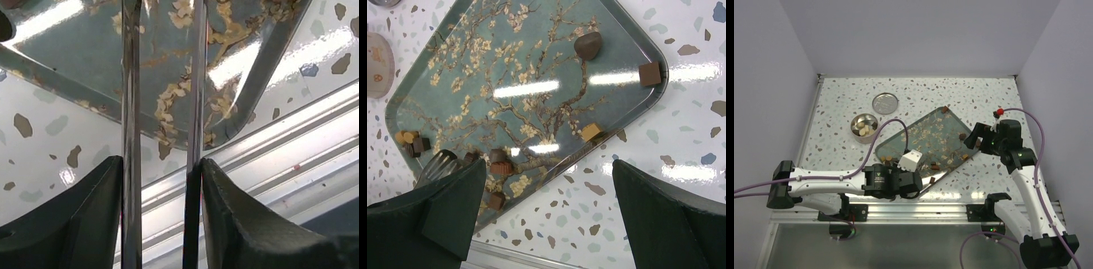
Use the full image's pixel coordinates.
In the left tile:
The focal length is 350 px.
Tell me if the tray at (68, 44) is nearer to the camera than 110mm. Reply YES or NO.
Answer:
NO
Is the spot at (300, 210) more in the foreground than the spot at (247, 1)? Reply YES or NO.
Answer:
NO
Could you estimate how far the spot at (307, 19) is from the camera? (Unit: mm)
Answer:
254
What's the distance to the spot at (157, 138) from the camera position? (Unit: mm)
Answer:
255
